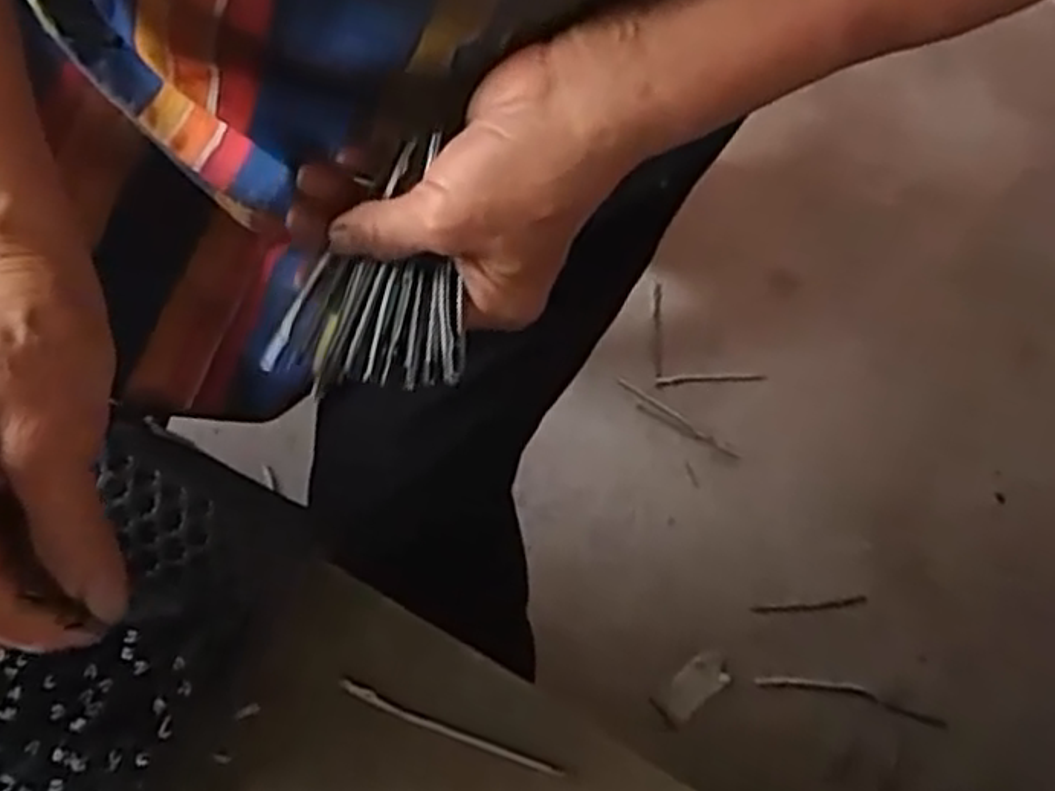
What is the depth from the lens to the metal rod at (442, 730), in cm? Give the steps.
Edge pixels: (339, 683), (565, 777)
Physical span across the line of sight ≈ 10.9 cm
Span in pixels = sqrt((565 - 339)^2 + (777 - 683)^2) = 245 px
Focal length ≈ 990 px
Distance = focal length * physical span / span in pixels = 990 * 10.9 / 245 = 44.0 cm
